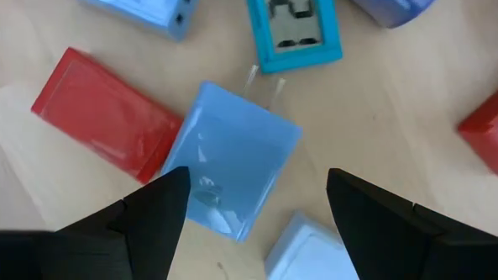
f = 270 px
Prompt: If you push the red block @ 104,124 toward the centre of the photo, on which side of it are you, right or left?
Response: left

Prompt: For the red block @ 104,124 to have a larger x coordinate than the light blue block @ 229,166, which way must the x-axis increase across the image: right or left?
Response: left

